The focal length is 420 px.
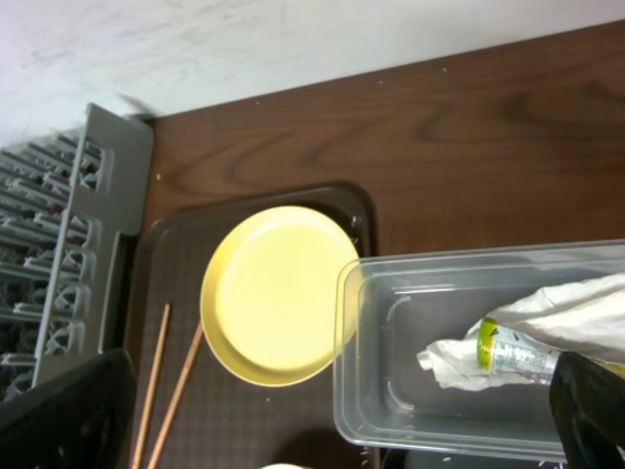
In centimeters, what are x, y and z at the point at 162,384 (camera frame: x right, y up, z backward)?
(-16.7, -16.8, -48.3)

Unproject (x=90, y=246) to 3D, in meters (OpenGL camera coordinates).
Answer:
(-0.257, -0.014, -0.504)

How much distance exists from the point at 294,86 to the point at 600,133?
1.139 feet

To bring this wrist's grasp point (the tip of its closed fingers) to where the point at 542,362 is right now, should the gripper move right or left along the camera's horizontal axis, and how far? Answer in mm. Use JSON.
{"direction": "right", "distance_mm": 169}

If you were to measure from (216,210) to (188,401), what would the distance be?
220 millimetres

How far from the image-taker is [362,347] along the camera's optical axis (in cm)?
33.7

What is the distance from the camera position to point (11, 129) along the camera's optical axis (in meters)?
0.673

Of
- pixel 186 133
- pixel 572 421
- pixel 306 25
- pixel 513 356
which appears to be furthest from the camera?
pixel 186 133

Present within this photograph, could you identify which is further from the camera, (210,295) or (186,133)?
(186,133)

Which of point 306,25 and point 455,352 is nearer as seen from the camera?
point 455,352

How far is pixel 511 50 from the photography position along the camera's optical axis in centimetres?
44.0

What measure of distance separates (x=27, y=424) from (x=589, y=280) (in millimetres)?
376

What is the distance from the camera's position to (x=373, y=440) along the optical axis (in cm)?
28.7

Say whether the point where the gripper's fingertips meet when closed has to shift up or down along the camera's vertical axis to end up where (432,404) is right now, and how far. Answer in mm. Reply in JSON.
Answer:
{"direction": "down", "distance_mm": 115}

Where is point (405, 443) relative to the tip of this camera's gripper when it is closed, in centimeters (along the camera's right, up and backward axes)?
(6.0, -11.1, -19.6)

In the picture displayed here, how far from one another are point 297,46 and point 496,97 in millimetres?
223

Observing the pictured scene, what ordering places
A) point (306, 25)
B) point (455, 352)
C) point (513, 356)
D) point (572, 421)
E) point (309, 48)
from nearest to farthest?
1. point (572, 421)
2. point (513, 356)
3. point (455, 352)
4. point (306, 25)
5. point (309, 48)

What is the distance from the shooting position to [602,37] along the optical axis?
0.405 meters

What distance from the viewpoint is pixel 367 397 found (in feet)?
1.105

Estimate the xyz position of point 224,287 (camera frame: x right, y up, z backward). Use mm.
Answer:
(-97, -59, -480)

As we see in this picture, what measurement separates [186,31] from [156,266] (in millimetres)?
275

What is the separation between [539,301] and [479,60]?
0.271 metres

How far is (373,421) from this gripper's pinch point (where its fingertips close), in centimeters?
25.2

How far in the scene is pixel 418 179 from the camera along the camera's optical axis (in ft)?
1.442

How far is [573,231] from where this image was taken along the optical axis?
14.37 inches

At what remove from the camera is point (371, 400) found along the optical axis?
342 mm

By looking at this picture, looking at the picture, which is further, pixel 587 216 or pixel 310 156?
pixel 310 156
